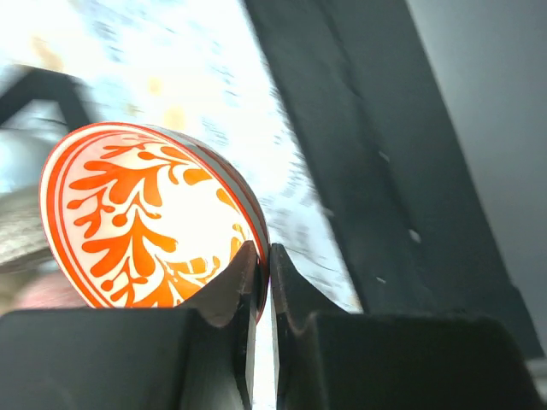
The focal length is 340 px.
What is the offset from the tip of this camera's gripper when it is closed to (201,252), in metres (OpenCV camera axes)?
(-0.034, 0.006, 0.032)

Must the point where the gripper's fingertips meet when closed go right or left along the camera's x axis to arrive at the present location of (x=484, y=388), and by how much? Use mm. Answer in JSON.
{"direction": "right", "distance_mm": 20}

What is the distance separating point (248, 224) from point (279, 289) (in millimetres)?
41

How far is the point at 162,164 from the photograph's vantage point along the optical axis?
16.7 centimetres

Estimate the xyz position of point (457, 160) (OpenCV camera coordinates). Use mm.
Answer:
(153, -39, 267)

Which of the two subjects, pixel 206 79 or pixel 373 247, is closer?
pixel 373 247

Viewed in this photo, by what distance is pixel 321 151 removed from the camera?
30.3 centimetres

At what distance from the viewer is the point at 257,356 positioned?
0.359m

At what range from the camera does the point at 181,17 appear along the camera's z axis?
32.5cm

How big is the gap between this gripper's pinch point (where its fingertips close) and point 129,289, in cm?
8.6

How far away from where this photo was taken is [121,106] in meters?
0.365

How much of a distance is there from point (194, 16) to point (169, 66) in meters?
0.053

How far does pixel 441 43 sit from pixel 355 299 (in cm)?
22.8

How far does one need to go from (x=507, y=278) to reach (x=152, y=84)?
37.4 centimetres

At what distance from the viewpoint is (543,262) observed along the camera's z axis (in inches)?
10.24

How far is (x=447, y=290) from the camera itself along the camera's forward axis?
287mm

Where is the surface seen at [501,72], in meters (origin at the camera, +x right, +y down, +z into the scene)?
(0.176, -0.102, 0.249)

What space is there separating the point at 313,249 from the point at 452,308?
0.427ft

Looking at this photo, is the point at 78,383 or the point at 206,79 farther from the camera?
the point at 206,79

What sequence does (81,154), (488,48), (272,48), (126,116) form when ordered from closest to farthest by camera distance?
(81,154), (488,48), (272,48), (126,116)

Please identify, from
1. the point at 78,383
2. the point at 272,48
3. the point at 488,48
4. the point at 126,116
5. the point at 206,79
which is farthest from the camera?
the point at 126,116

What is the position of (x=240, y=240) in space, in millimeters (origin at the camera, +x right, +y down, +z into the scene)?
(-13, 17, 173)

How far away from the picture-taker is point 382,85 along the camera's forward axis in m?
0.277

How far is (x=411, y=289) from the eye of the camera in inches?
11.71

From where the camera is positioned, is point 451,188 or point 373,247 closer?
point 451,188

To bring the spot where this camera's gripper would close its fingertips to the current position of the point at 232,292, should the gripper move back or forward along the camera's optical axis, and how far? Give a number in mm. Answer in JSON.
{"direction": "back", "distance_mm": 61}

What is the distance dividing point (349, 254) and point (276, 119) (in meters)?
0.143
